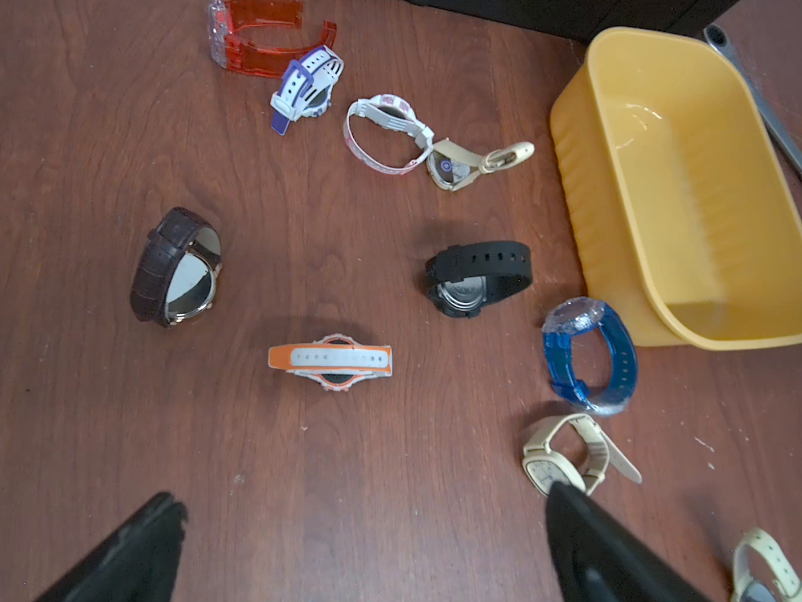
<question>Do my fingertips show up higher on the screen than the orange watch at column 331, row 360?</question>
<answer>no</answer>
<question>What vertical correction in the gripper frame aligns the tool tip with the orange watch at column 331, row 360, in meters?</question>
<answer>down by 0.051 m</answer>
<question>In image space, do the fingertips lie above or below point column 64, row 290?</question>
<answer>below</answer>
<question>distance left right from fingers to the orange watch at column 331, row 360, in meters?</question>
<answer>left by 0.023 m</answer>
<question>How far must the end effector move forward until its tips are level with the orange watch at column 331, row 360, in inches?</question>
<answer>4.5 in</answer>
